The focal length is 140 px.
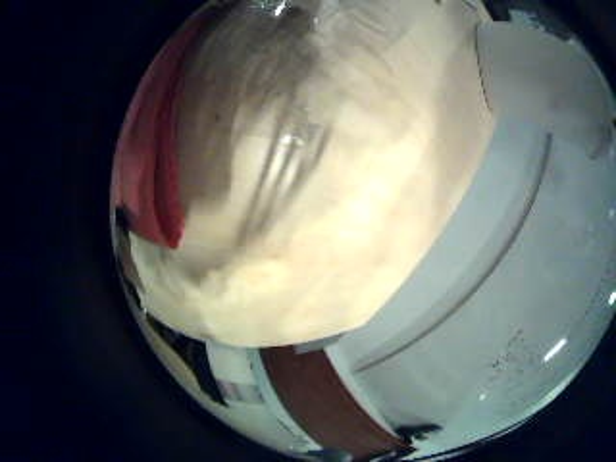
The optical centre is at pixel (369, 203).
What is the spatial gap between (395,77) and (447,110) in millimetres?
73

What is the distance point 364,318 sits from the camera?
286 mm

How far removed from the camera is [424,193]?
15.9 centimetres

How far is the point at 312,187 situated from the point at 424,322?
34.44 inches

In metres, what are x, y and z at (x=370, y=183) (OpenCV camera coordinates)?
(0.001, -0.015, 0.111)

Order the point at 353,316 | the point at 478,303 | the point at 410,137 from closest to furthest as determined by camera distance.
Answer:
the point at 410,137, the point at 353,316, the point at 478,303

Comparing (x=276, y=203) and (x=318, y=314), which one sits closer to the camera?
(x=276, y=203)

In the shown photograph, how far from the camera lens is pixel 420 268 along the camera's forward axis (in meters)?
0.69

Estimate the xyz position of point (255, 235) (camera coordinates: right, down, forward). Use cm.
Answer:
(-7.5, 2.1, 7.8)

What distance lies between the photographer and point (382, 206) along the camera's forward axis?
0.13 metres

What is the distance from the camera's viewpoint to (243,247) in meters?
0.08

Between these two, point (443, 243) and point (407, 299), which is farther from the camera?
point (407, 299)

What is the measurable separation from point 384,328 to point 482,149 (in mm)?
1047

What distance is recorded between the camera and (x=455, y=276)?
562mm

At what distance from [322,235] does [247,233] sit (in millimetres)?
55

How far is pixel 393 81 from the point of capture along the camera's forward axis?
80 mm

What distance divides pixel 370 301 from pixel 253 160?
27.8 centimetres

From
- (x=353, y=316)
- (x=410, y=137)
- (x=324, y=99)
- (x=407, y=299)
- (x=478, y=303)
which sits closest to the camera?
(x=324, y=99)

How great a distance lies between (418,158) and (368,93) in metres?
0.07

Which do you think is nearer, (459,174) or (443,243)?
(459,174)

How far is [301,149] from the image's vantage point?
7.3cm

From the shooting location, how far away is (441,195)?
18.6 cm

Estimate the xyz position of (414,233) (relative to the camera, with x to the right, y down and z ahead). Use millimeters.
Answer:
(63, 42, 192)
